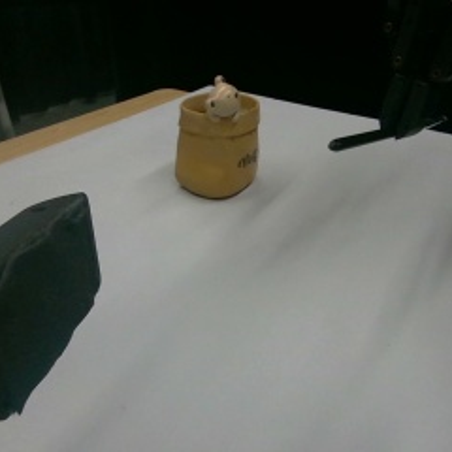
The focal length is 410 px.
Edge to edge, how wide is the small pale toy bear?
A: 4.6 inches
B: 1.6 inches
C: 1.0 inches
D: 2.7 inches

C

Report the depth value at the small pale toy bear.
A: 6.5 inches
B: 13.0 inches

B

